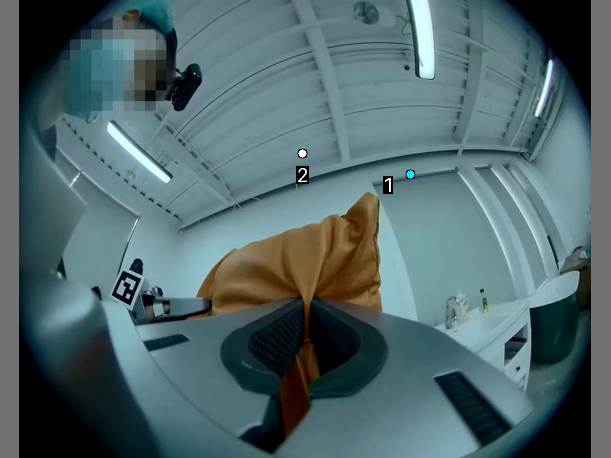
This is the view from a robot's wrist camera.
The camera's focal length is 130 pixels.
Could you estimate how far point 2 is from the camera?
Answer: Close to 5.5 feet.
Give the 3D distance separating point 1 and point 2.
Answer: Close to 4.9 feet.
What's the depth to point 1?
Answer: Depth: 4.9 feet.
